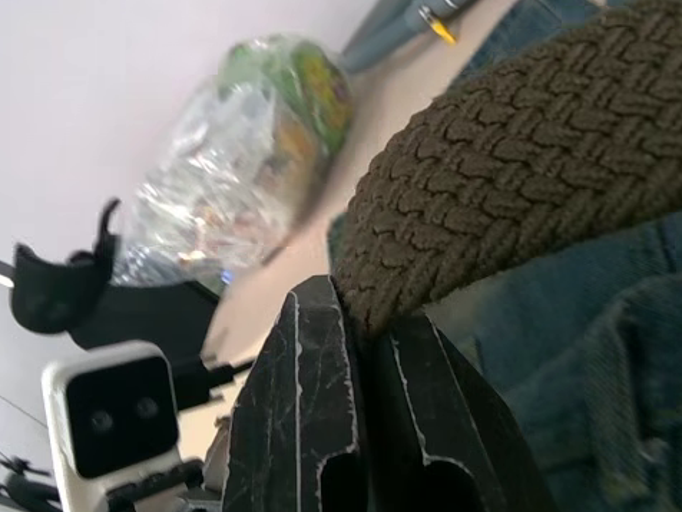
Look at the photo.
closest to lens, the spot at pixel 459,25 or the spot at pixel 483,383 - the spot at pixel 483,383
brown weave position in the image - 539,165
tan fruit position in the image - not in frame
